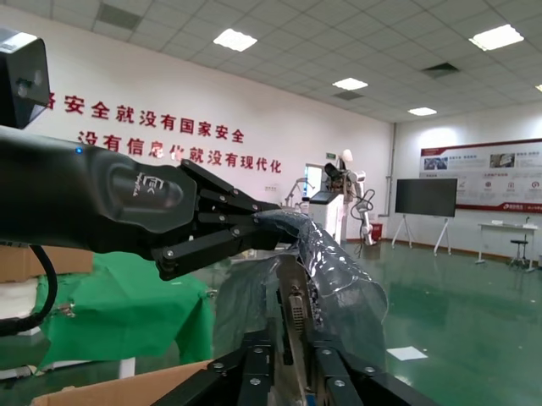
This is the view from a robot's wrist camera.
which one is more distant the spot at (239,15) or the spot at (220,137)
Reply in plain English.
The spot at (220,137), by depth.
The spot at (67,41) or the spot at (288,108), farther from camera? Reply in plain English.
The spot at (288,108) is further.
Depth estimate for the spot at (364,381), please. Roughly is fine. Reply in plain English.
I'd say 0.1 m.
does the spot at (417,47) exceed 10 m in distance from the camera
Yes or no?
no
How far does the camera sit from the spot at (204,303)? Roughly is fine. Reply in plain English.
The camera is 1.0 m from the spot at (204,303).
